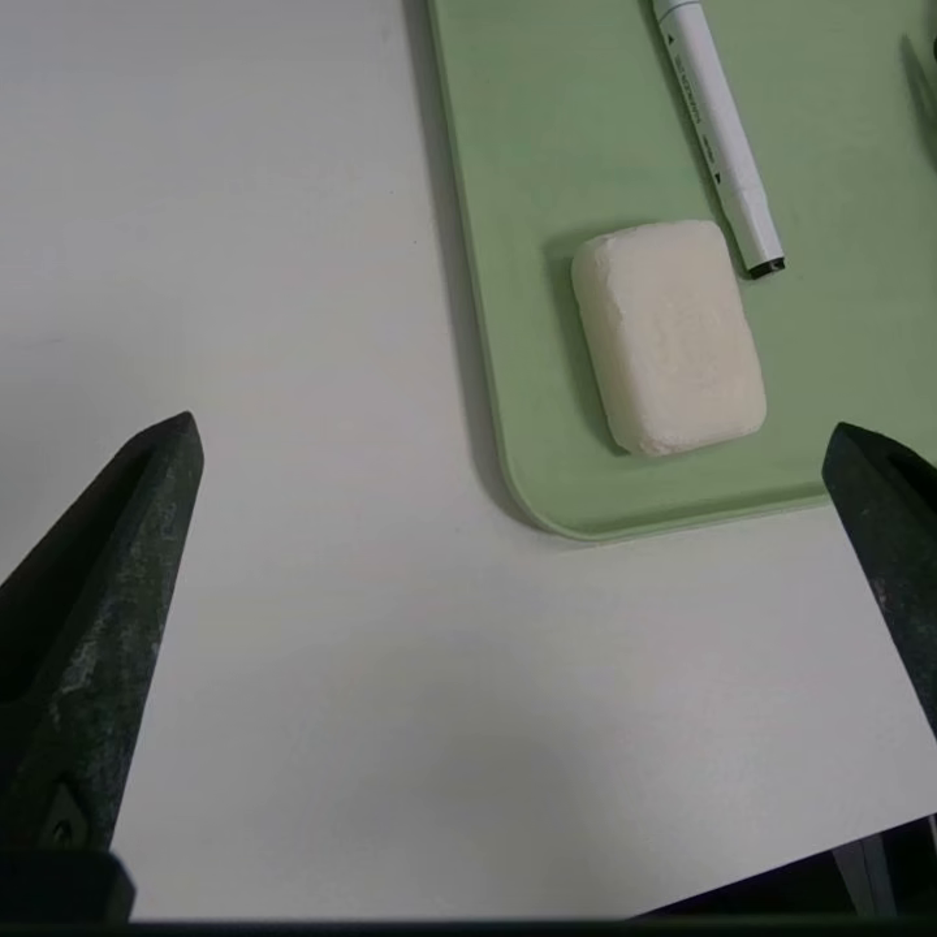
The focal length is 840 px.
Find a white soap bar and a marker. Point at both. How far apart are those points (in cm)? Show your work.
White soap bar: pixel (676, 362), depth ~ 30.9 cm
Marker: pixel (728, 180), depth ~ 34.5 cm
Offset in the image plane ~ 8.6 cm
Depth offset = 34.5 - 30.9 = 3.6 cm
Straight-line distance = sqrt(offset in the image plane**2 + depth offset**2) = sqrt(8.6**2 + 3.6**2) = 9.3 cm
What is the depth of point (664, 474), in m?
0.334
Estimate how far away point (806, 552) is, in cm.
35.3
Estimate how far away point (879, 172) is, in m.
0.385
